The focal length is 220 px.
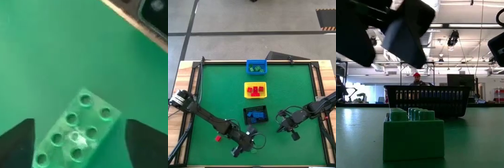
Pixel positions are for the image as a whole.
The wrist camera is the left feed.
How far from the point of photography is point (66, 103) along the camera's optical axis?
16.6 cm

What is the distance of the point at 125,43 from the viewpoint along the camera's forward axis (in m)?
0.185

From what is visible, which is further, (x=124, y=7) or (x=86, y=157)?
(x=124, y=7)

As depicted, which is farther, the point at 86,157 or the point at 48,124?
the point at 48,124

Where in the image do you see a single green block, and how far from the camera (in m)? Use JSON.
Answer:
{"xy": [75, 140], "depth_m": 0.137}

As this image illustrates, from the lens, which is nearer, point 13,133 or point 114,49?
point 13,133

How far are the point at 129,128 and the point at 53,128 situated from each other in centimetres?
5.6

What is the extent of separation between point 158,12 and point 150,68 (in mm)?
42

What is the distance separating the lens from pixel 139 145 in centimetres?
9.1

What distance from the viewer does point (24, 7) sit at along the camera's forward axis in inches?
7.86

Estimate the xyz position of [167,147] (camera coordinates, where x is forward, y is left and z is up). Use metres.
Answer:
(0.076, -0.028, -0.021)

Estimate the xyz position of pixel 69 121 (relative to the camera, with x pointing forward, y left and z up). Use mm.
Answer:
(143, 10, -25)

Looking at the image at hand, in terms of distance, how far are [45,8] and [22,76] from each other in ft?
0.226

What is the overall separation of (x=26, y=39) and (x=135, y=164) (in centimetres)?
13.8

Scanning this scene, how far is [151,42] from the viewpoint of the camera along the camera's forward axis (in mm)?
185

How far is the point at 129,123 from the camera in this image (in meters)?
0.104

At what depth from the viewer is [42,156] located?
0.136 meters

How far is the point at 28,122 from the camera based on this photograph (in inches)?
3.84
